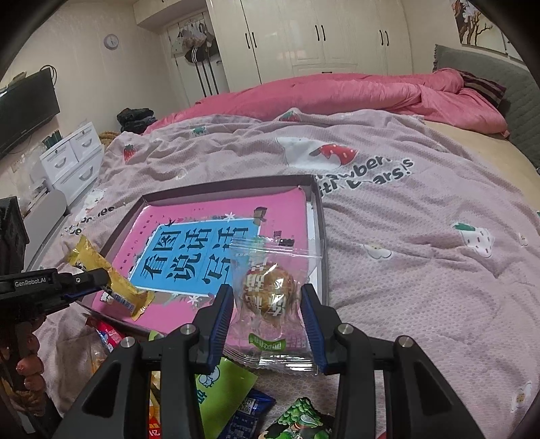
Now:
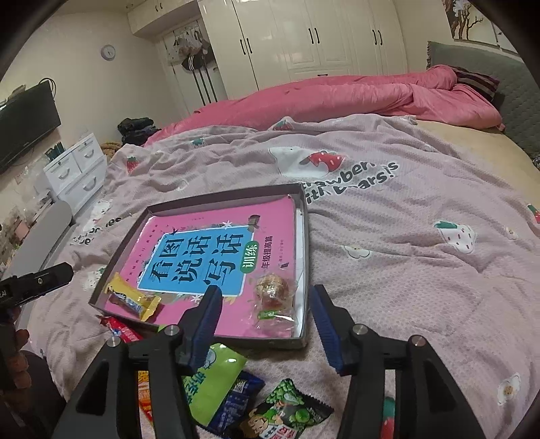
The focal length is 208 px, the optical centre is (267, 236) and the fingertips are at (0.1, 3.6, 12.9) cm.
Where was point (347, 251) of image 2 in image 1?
[367, 251]
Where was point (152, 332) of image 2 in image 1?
[140, 336]
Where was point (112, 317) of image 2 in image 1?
[98, 318]
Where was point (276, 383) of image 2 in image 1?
[289, 402]
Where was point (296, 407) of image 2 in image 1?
[315, 430]
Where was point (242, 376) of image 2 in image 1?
[251, 394]
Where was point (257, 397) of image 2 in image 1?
[267, 417]
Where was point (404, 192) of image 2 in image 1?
[421, 191]
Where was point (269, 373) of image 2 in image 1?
[280, 390]
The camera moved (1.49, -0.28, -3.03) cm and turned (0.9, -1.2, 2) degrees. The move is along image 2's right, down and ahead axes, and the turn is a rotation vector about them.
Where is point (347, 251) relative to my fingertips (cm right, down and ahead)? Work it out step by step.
In image 1: (367, 251)
Lens distortion: too large to triangulate
Estimated depth ≈ 22.0 cm
Right of the camera ≈ 8.9 cm
Down from the camera ≈ 1.7 cm
From the fingertips = (right, down, depth) - fingertips = (8.9, 1.7, 22.0) - (0.1, 3.6, 12.9) = (8.8, -1.9, 9.1) cm
Between the fingers? no
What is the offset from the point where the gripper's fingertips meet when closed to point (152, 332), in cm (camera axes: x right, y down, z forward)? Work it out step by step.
In image 1: (140, 336)
Lens distortion: too large to triangulate
Estimated depth ≈ 19.6 cm
Right of the camera ≈ -13.5 cm
Down from the camera ≈ 11.3 cm
From the fingertips = (right, down, depth) - fingertips = (-13.5, 11.3, 19.6) - (0.1, 3.6, 12.9) = (-13.6, 7.7, 6.7) cm
Between the fingers? no
